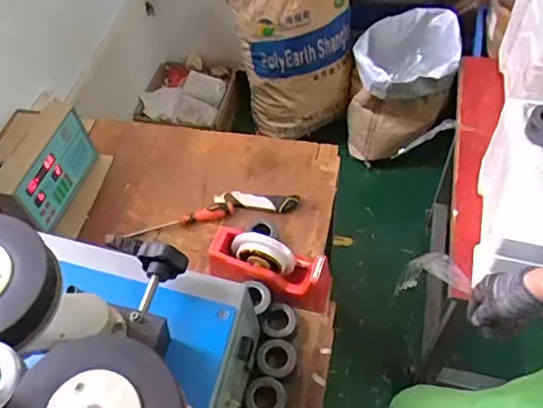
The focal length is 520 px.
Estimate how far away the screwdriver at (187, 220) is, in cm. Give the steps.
Opposite edges: (123, 237), (234, 206)
Actual span across the line of sight ≈ 22.0 cm
Apparent span = √((234 − 123)² + (237 − 206)²) = 115 px
Depth = focal length × actual span / apparent span = 520 × 22.0 / 115 = 99.5 cm
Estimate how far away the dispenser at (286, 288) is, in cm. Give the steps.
Opposite edges: (208, 249), (330, 287)
Actual span across the line of sight ≈ 21.4 cm
Apparent span = √((330 − 208)² + (287 − 249)²) = 128 px
Depth = focal length × actual span / apparent span = 520 × 21.4 / 128 = 86.9 cm
